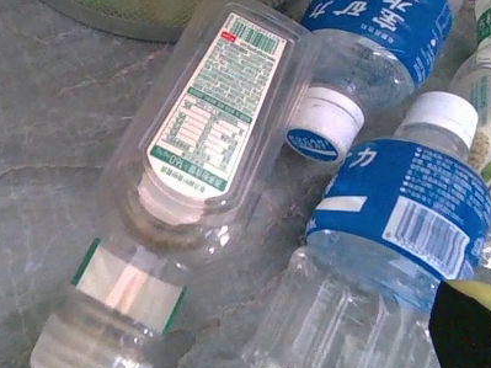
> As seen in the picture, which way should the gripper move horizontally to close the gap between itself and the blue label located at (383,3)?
right
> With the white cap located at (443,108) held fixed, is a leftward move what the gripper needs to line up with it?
Nope
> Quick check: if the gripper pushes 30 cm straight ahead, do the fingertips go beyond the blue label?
Yep
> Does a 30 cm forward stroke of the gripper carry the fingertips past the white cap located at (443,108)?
Yep
